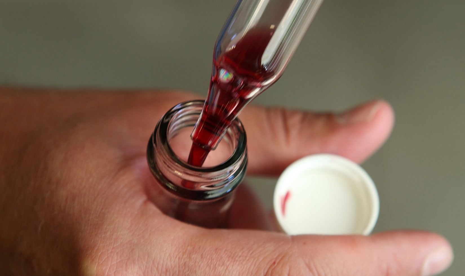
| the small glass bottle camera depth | 0.153 m |
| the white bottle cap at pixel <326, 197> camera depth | 0.195 m |
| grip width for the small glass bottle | 0.030 m |
